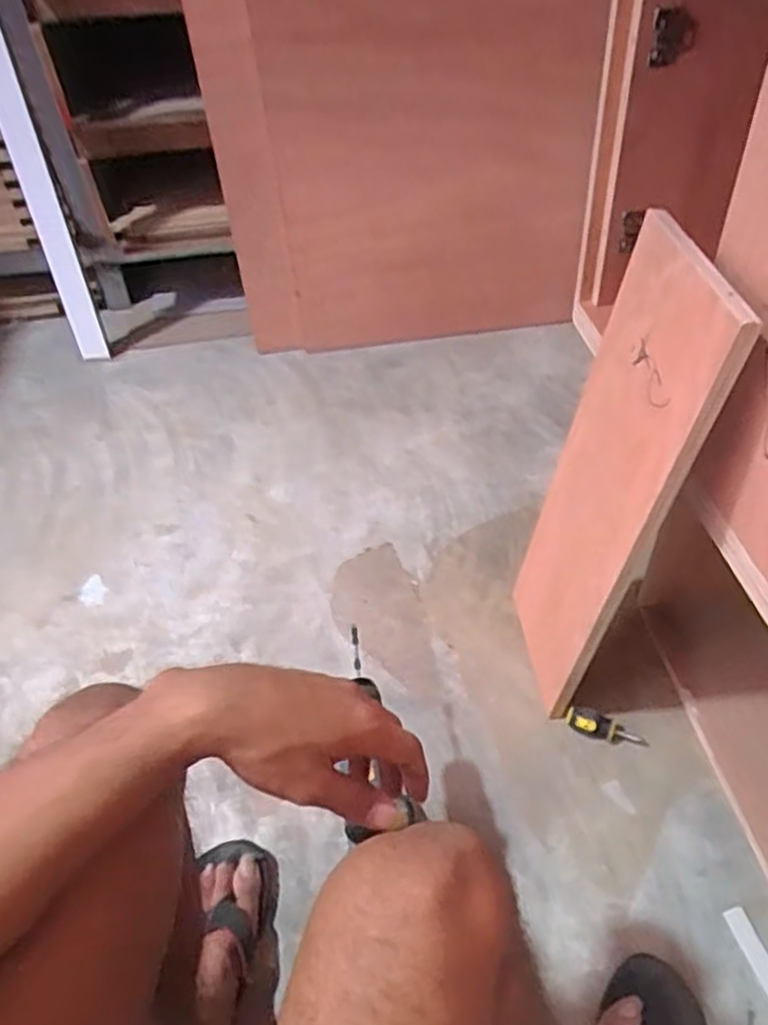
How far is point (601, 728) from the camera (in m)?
0.900
